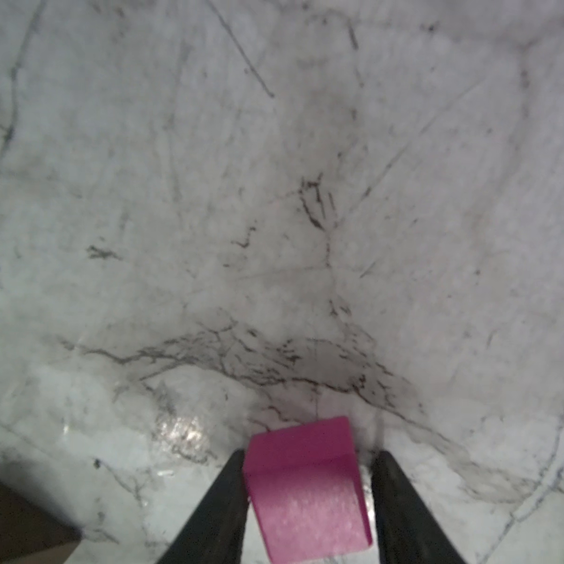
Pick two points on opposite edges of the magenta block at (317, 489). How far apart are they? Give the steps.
True span ~ 2.9 cm
Edge pixels: (252, 503), (360, 481)
Apparent span = sqrt((360 - 252)**2 + (503 - 481)**2) = 110 px
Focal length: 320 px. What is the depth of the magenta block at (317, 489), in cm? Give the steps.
Distance = focal length * true span / apparent span = 320 * 2.9 / 110 = 8.4 cm
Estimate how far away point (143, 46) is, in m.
0.07
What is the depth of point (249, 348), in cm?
9.0
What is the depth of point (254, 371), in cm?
9.2
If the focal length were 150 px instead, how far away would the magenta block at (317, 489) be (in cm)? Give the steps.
Distance = focal length * true span / apparent span = 150 * 2.9 / 110 = 4.0 cm
